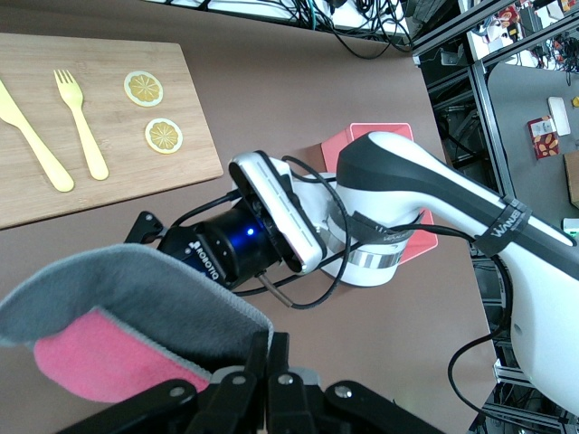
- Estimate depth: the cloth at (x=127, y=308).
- 17.9 cm
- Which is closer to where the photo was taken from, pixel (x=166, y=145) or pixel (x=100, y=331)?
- Pixel (x=100, y=331)
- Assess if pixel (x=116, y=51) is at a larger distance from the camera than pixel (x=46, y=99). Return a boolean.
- True
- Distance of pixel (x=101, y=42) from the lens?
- 54.7 cm
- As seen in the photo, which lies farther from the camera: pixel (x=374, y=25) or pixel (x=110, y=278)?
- Pixel (x=374, y=25)
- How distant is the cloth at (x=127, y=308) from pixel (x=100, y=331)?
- 1.6 cm
